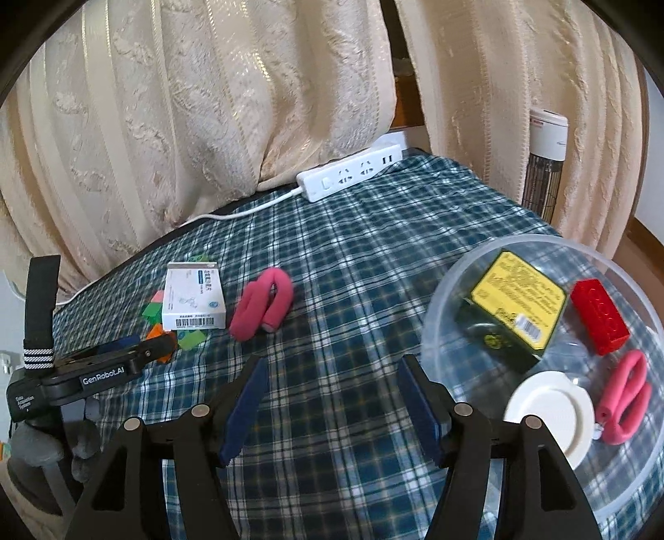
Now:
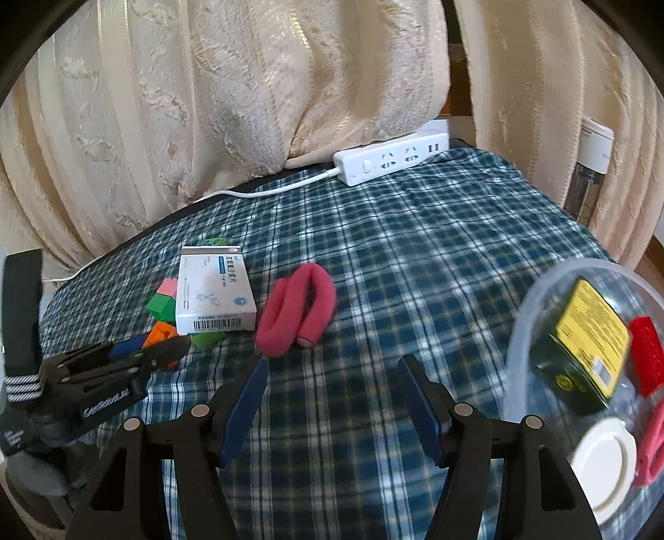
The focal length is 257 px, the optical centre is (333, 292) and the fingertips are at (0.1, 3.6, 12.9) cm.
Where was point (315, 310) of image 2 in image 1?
[276, 303]
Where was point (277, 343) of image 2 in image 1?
[245, 330]
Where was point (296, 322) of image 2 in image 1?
[260, 313]
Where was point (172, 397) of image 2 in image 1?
[165, 385]
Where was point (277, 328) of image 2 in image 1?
[246, 318]
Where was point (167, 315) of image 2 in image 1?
[158, 318]
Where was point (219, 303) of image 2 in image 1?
[197, 305]
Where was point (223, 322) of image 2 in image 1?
[199, 320]
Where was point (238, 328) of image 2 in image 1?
[212, 326]
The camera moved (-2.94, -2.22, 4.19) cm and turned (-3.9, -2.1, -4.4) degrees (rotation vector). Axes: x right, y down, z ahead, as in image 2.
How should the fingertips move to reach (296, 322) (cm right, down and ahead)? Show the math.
In image 1: (260, 313)
Lens distortion: small
Corrected for the turn = (260, 313) rotated by (3.9, 2.1, 4.4) degrees = (270, 290)
Shift in y = 290 - 322 = -32 px
Pixels from centre = 290 - 292 = -2 px
Depth = (focal length * move down - pixels from centre * move ahead) / shift = (257 * (-2.22) - (-2) * 4.19) / (-32) = (-570.54 - (-8.38)) / (-32) = -562.16 / (-32) = 17.6 cm
Right of the camera = (x - centre x) * depth / focal length = (296 - 333) * 17.6 / 257 = -2.5 cm
Down from the camera = (y - centre y) * depth / focal length = (322 - 292) * 17.6 / 257 = 2.1 cm
From the fingertips = (right, down, depth) - fingertips = (-2.5, 2.1, 17.6) - (0.1, 3.6, 12.9) = (-2.6, -1.5, 4.7) cm
Between the fingers? no
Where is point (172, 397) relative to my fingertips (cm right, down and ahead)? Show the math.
In image 1: (165, 385)
Lens distortion: too large to triangulate
Depth: about 16.5 cm
Right of the camera: about -13.2 cm
Down from the camera: about 8.6 cm
From the fingertips = (right, down, depth) - fingertips = (-13.2, 8.6, 16.5) - (0.1, 3.6, 12.9) = (-13.3, 5.0, 3.6) cm
Between the fingers? no
